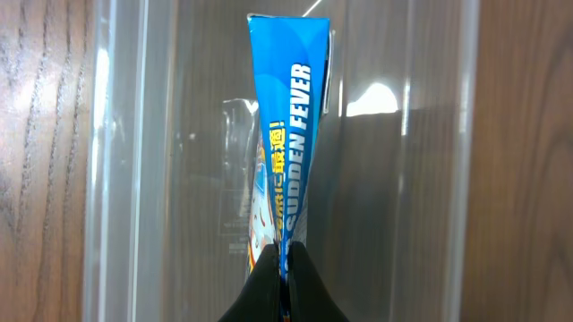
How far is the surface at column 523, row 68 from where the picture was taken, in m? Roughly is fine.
About 0.26 m.

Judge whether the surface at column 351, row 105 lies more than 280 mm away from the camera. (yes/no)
No.

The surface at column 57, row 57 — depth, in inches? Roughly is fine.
About 6 in.

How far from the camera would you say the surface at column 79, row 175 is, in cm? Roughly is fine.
About 17 cm.

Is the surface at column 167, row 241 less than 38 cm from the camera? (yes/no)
Yes.

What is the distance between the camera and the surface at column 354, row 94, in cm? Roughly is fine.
About 21 cm.

